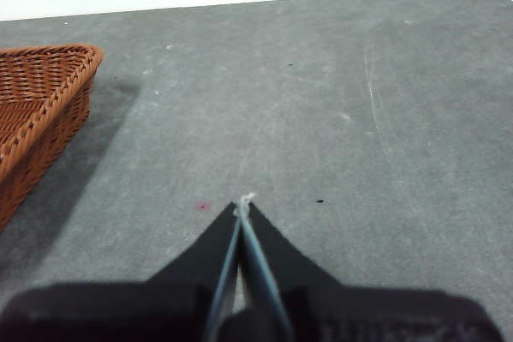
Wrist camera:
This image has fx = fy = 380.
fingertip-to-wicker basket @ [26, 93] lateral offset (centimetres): 24 left
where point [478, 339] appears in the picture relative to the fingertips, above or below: below
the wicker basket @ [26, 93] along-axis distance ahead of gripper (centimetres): 30
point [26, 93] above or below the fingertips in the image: above
